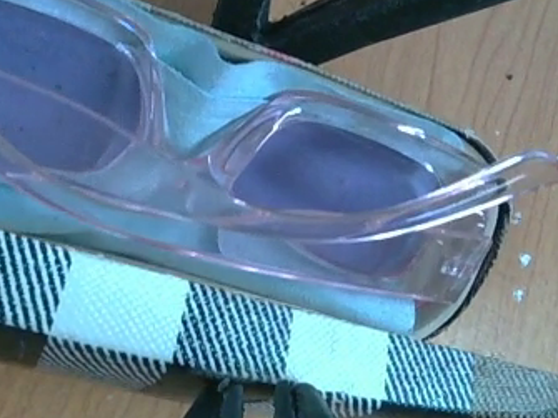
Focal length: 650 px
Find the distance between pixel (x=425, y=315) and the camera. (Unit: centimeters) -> approximately 14.8 cm
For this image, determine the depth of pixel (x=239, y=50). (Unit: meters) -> approximately 0.136 m
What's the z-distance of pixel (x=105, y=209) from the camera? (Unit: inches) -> approximately 4.8 in
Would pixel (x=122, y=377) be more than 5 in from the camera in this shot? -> no
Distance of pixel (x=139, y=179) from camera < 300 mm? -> yes
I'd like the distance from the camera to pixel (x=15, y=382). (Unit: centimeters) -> approximately 13.9 cm
